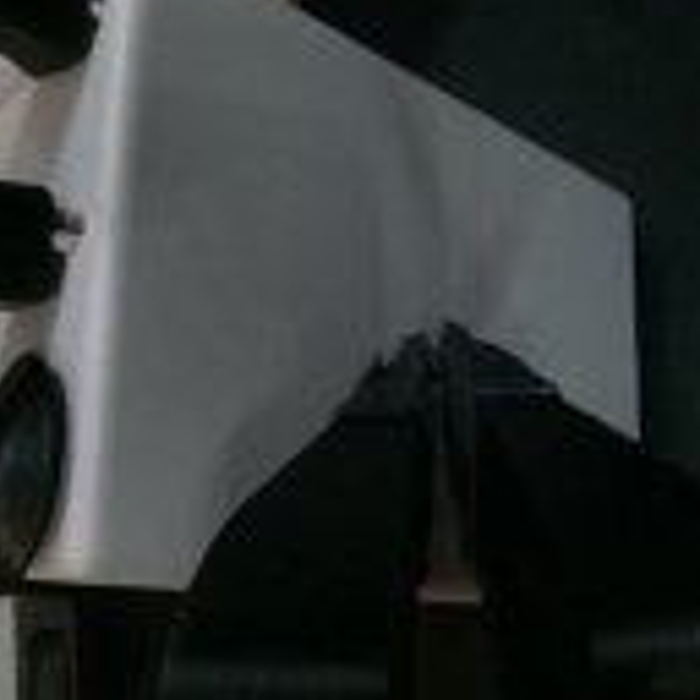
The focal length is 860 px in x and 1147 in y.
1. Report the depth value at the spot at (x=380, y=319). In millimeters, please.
around 138 mm
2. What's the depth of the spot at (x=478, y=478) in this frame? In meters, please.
around 0.117 m
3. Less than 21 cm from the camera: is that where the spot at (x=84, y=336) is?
yes
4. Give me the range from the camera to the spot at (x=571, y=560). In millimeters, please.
around 81 mm
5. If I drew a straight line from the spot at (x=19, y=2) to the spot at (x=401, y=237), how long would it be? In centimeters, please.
around 6.4 cm
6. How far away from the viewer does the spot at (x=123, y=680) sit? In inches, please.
around 9.6 in
